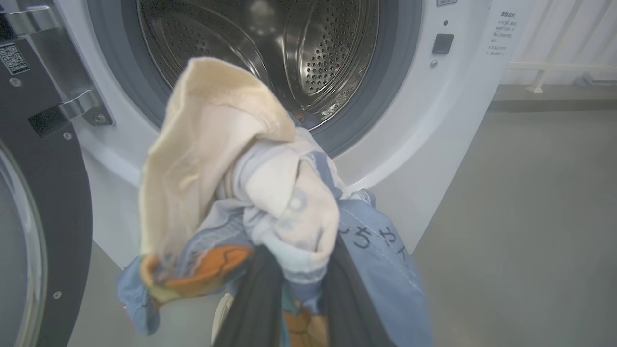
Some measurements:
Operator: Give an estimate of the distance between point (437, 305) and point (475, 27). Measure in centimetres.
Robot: 47.5
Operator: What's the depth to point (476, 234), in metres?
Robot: 0.577
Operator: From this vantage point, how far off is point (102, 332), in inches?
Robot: 16.5
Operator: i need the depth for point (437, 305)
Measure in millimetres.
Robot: 453
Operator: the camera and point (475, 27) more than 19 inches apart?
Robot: No.
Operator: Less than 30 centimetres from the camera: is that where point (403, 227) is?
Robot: No.
